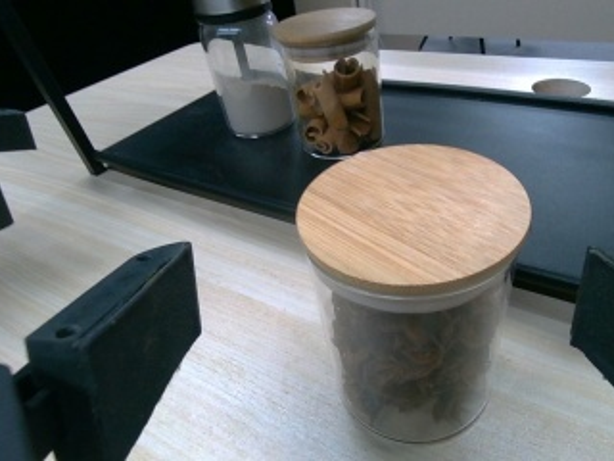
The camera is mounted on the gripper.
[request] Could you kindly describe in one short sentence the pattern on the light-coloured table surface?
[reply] The table surface has a pale, streaky wood-grain pattern.
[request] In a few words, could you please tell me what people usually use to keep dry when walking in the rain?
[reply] An umbrella or a raincoat
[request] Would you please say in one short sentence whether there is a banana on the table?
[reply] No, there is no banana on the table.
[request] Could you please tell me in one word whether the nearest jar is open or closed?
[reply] Closed
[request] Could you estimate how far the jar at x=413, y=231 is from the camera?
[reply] 0.113 meters
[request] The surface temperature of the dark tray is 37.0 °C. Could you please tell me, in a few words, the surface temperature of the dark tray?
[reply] 37.0 °C
